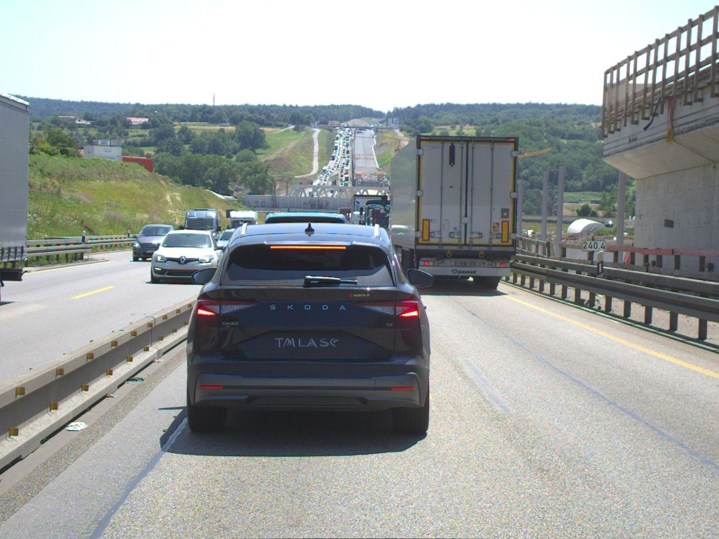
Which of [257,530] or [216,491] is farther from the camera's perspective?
[216,491]

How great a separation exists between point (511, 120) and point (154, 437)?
28488 mm

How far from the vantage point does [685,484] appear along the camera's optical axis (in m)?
9.74

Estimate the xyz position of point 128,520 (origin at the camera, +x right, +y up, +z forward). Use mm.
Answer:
(-1231, -1329, 8208)

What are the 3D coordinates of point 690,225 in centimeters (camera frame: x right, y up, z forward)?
(915, 121, 4265)

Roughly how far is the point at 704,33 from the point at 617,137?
39.6 ft

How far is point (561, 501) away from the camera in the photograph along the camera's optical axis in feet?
29.3

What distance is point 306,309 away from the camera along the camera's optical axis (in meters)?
10.4

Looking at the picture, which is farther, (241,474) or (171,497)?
(241,474)

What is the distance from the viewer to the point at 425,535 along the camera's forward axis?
7.89 meters

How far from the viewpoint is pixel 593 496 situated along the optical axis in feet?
29.8

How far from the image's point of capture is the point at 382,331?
10487 millimetres

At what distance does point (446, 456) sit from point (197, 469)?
5.86ft

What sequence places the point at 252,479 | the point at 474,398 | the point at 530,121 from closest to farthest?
the point at 252,479, the point at 474,398, the point at 530,121

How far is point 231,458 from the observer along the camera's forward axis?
1048 centimetres

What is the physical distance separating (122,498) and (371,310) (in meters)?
2.40

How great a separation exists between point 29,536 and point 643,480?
397 centimetres

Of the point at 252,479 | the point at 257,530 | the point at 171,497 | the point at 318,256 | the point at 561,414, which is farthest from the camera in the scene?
the point at 561,414

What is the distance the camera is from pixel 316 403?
10.4 metres

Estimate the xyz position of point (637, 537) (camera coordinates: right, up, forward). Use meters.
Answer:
(1.42, -1.36, 7.88)

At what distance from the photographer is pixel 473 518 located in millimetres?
8401

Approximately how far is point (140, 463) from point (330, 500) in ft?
6.03

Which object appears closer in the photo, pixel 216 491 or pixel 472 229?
pixel 216 491
